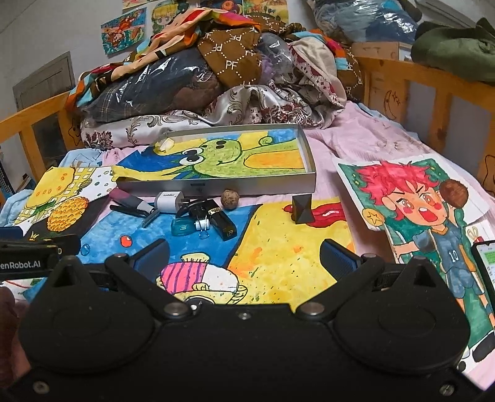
- is the dark block at 302,209 thinner than 10 mm across
True or false?
- false
- Would the nut at 230,198 go between two walls 60 mm apart? True or false?
- true
- Which of the grey tray at 217,186 or the dark block at 302,209 is the shorter distance from the camera?
- The closer one is the dark block.
